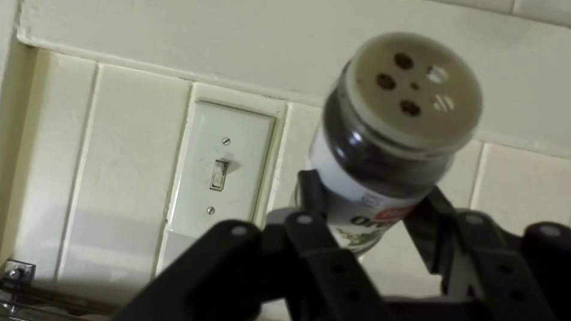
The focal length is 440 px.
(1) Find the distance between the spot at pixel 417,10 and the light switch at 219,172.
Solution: 7.9 inches
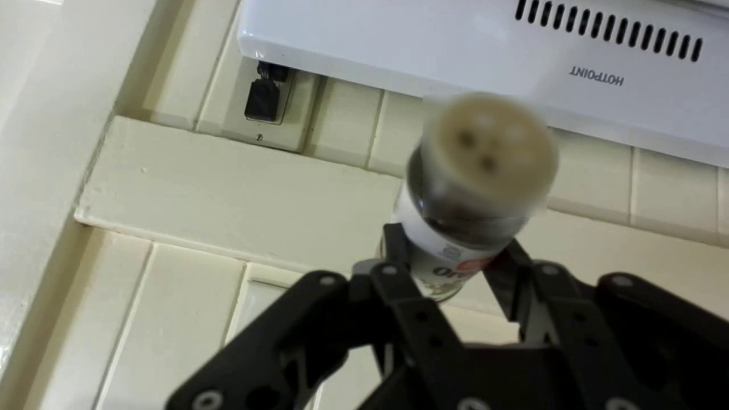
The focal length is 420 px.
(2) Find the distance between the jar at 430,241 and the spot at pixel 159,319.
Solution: 10.6 inches
